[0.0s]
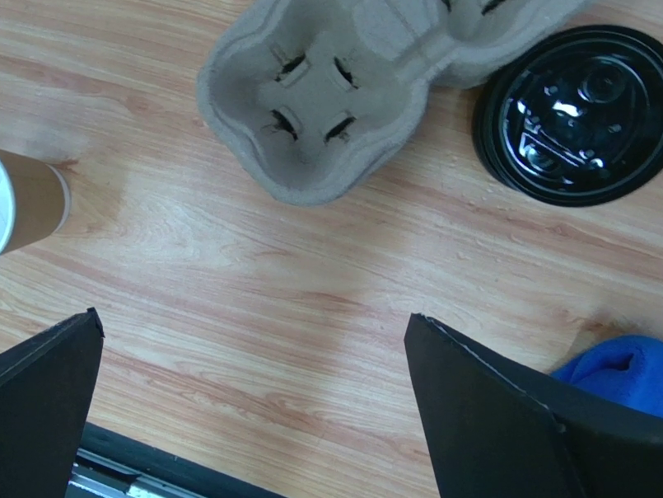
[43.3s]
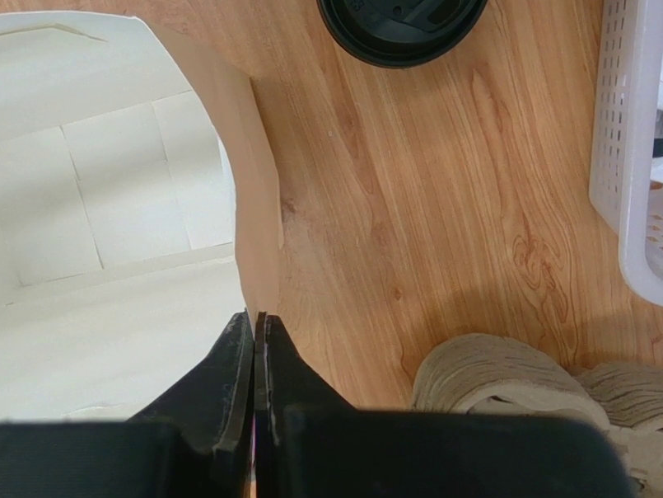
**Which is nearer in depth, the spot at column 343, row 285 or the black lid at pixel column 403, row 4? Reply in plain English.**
Checking the spot at column 343, row 285 against the black lid at pixel column 403, row 4, the one with less depth is the black lid at pixel column 403, row 4.

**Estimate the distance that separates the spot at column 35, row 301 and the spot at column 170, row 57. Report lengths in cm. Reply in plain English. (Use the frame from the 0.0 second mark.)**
The 3D distance between the spot at column 35, row 301 and the spot at column 170, row 57 comes to 22.5 cm.

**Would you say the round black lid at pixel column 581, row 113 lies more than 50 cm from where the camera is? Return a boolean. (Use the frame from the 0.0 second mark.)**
False

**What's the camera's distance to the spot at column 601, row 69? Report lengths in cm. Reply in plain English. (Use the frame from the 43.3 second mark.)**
The camera sees the spot at column 601, row 69 at a depth of 38.0 cm.

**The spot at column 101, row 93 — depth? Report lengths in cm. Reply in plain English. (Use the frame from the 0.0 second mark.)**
Along the camera's viewing axis, the spot at column 101, row 93 is 38.7 cm out.

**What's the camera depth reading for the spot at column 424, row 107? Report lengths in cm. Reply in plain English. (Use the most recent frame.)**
The camera is separated from the spot at column 424, row 107 by 38.7 cm.

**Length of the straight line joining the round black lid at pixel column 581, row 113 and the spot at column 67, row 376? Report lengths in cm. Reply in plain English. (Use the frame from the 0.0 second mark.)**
The distance from the round black lid at pixel column 581, row 113 to the spot at column 67, row 376 is 28.8 cm.

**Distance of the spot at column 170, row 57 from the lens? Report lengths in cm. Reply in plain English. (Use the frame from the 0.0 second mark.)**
The distance between the lens and the spot at column 170, row 57 is 38.1 cm.

